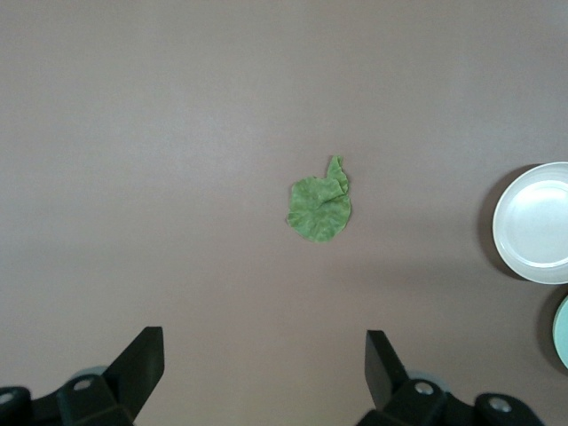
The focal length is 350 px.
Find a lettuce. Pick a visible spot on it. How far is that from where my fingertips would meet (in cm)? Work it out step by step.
Where the fingertips would meet: pixel (265, 346), depth ~ 16.4 cm
Lettuce: pixel (319, 204), depth ~ 58.8 cm
Forward = object depth - fingertip depth = 58.8 - 16.4 = 42.4 cm
Right of the fingertips ~ 6.7 cm
Down from the fingertips ~ -8.3 cm
Straight-line distance = sqrt(forward**2 + right**2 + down**2) = sqrt(42.4**2 + 6.7**2 + (-8.3)**2) = 43.7 cm
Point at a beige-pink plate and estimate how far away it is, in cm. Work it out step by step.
Location: (536, 223)
Opposite edges: (529, 170), (529, 280)
Span in the image = 280 - 170 = 110 px
Real span ~ 17.6 cm
Depth = focal length * real span / span in the image = 350 * 17.6 / 110 = 56.0 cm
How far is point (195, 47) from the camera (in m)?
0.578
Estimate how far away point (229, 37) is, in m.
0.573
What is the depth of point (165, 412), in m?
0.652
